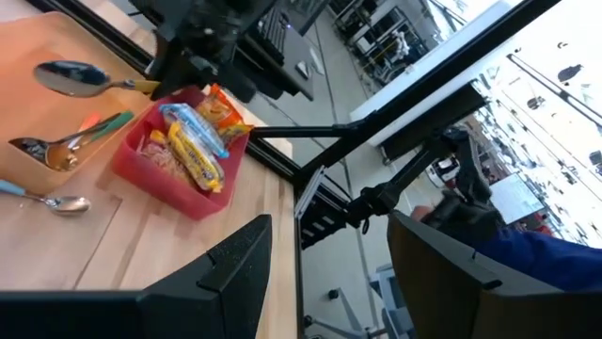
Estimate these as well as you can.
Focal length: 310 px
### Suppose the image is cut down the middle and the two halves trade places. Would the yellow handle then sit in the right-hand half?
yes

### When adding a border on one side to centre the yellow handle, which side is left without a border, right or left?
right

